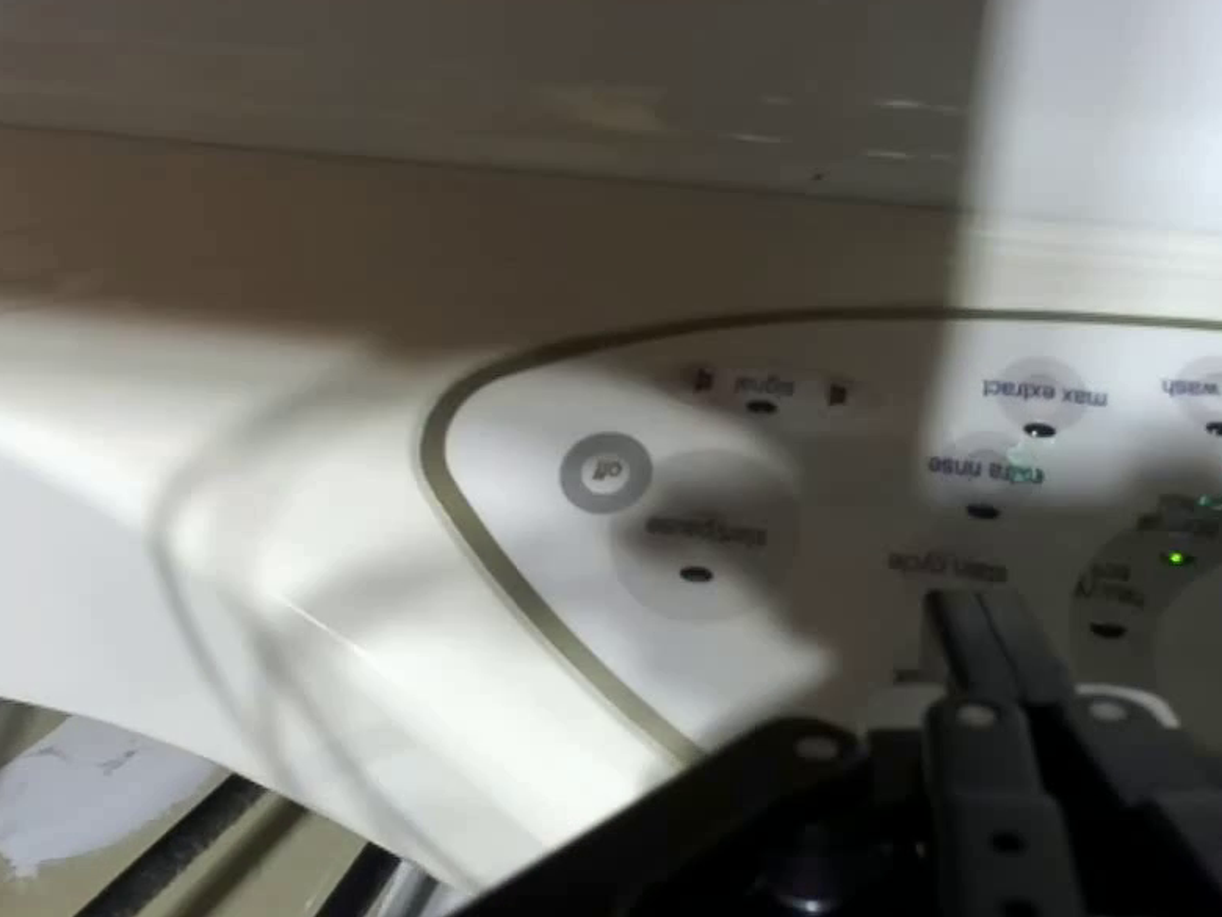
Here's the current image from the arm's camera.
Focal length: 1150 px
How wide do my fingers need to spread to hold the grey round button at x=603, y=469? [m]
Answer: Approximately 0.019 m
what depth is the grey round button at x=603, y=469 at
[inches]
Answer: Approximately 9.2 in
